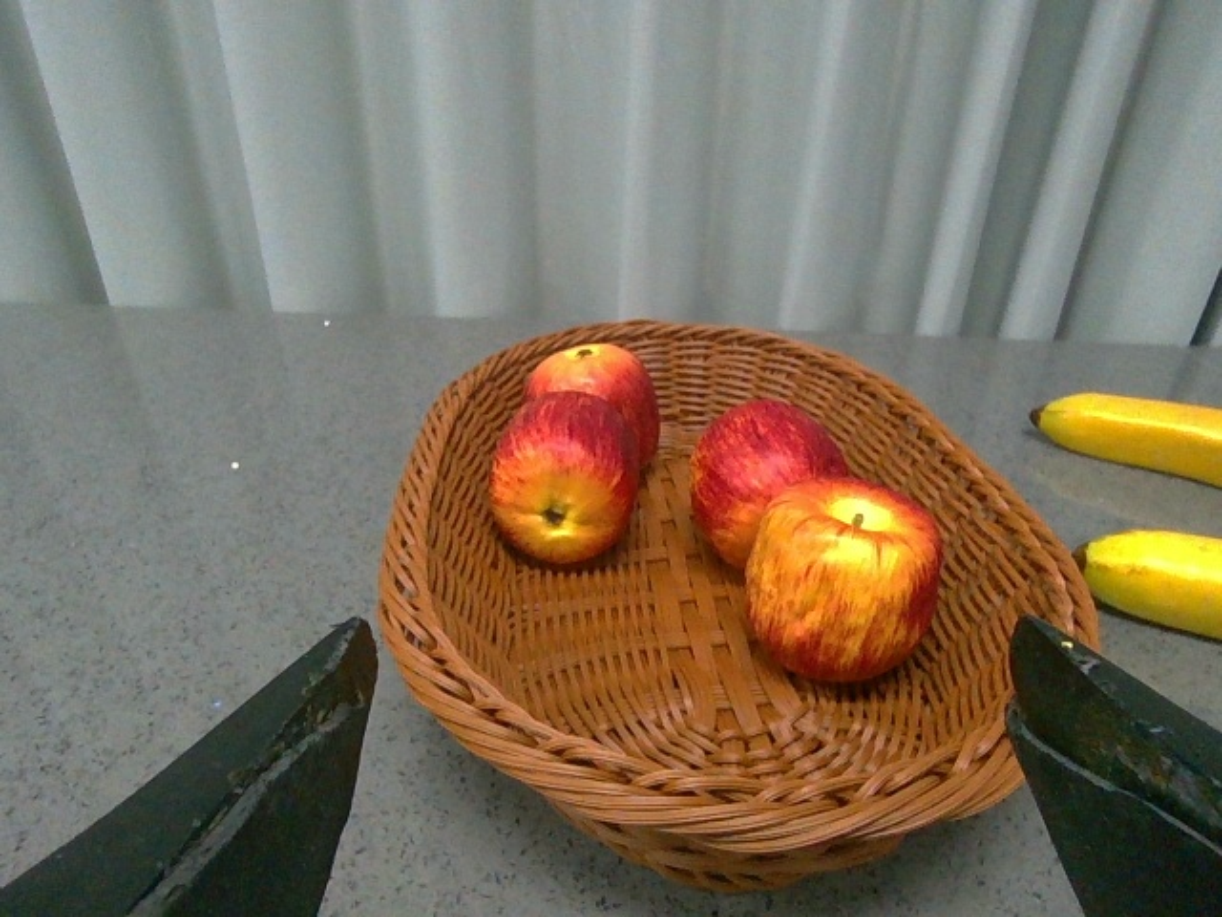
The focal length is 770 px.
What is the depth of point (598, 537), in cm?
32.6
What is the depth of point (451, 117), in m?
0.599
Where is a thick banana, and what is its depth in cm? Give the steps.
Pixel: (1173, 438)
Edge pixels: (1123, 464), (1138, 398)
Apparent span = √((1138 − 1123)² + (464 − 398)²) = 68 px
True span ≈ 4.0 cm
Depth = focal length × true span ÷ apparent span = 770 × 4.0 ÷ 68 = 45.3 cm
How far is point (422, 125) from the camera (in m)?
0.602
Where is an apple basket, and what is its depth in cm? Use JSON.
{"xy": [608, 679], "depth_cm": 28.4}
